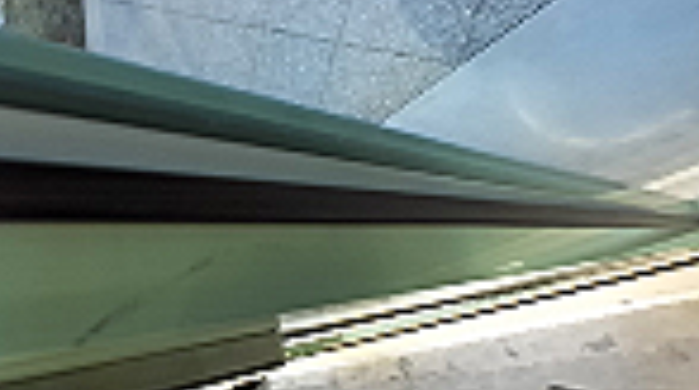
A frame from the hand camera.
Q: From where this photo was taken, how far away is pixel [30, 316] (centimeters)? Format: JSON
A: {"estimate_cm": 13.2}
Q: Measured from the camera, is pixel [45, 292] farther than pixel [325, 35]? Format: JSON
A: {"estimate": false}
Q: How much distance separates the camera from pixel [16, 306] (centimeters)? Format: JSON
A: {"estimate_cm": 12.7}
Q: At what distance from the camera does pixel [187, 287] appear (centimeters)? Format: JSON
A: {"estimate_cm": 16.4}
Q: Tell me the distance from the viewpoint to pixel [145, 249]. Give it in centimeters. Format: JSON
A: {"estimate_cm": 14.0}
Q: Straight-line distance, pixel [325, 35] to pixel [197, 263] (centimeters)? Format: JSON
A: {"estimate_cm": 126.4}
